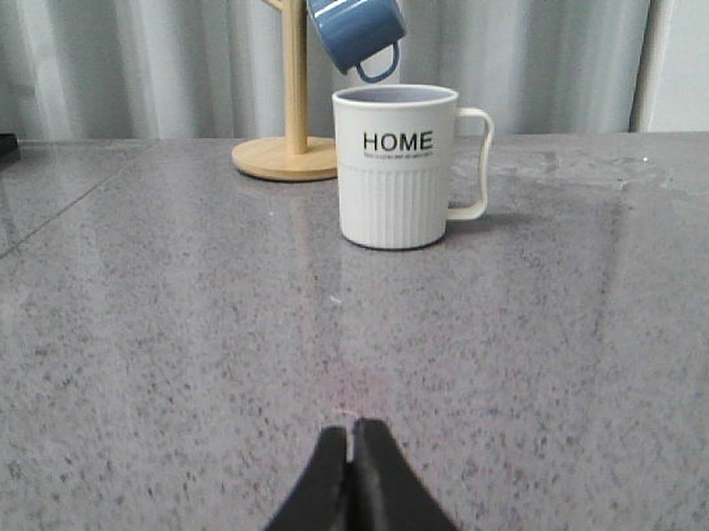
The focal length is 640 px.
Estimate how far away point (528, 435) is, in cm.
25.9
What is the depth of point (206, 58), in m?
0.739
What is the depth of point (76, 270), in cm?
41.6
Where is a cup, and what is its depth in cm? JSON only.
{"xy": [396, 129], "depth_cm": 39.9}
